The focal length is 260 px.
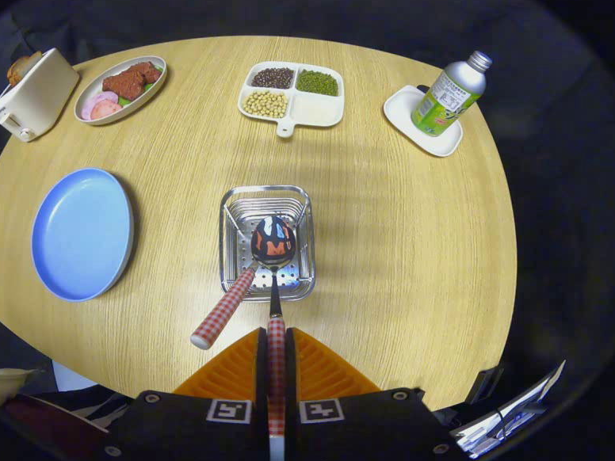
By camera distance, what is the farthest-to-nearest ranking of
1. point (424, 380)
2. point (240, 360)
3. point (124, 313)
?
1. point (424, 380)
2. point (124, 313)
3. point (240, 360)

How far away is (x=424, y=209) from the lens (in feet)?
1.106

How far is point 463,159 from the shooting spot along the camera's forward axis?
14.76 inches

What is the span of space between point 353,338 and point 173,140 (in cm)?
39.1

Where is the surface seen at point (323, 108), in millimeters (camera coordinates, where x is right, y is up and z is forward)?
(29, 204, 341)

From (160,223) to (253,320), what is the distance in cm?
17.9

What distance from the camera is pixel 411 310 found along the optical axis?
300 mm

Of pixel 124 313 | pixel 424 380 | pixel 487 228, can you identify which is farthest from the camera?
pixel 487 228

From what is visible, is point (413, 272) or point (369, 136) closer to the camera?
point (413, 272)

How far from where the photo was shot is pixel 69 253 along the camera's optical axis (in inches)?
9.97

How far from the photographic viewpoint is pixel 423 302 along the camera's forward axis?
30.4 cm

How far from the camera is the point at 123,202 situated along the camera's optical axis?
274 millimetres

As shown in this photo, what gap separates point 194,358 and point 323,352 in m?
0.230

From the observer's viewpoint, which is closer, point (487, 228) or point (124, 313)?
point (124, 313)

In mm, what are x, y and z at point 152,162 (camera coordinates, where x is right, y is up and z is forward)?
(-216, 111, 308)

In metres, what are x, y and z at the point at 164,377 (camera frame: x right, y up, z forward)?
(-0.175, -0.219, 0.243)

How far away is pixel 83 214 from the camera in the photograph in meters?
0.269

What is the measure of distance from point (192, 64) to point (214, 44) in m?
0.091

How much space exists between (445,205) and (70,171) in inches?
23.69

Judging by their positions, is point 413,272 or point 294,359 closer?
point 294,359

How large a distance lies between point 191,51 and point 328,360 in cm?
61.3

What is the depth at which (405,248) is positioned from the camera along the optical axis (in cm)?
31.9

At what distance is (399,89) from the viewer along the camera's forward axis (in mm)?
396
